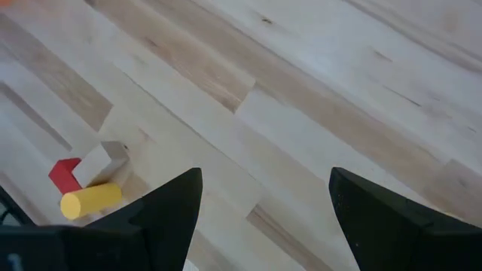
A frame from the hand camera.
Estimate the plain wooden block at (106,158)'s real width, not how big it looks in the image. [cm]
around 3.7 cm
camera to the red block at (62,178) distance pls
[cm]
around 30.9 cm
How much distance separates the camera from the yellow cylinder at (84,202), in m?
around 0.270 m
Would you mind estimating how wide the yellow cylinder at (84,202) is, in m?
around 0.029 m
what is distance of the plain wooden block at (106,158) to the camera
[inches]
around 11.4 in
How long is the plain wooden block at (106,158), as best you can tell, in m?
around 0.069 m
